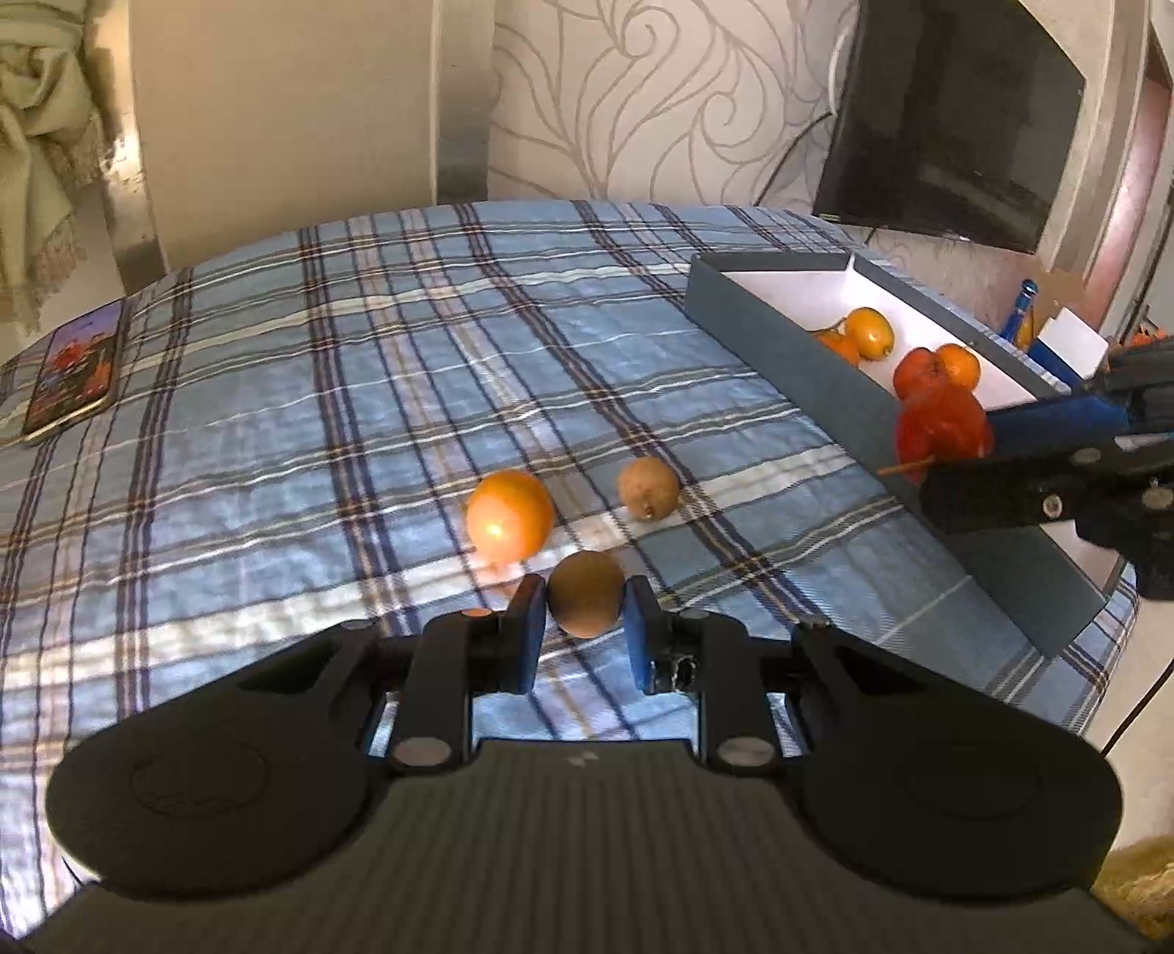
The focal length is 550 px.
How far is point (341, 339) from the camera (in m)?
0.29
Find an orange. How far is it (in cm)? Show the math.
Location: (511, 511)
Edges: (510, 470), (510, 561)
Size in the image = 561 − 470 = 91 px
Real size ≈ 3.1 cm
Distance = focal length × real size ÷ size in the image = 550 × 3.1 ÷ 91 = 18.7 cm
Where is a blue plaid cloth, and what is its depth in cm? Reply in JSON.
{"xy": [320, 392], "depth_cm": 25.3}
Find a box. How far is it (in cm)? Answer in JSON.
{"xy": [817, 293], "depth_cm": 37.4}
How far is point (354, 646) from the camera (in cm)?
8.4
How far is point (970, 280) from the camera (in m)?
1.05
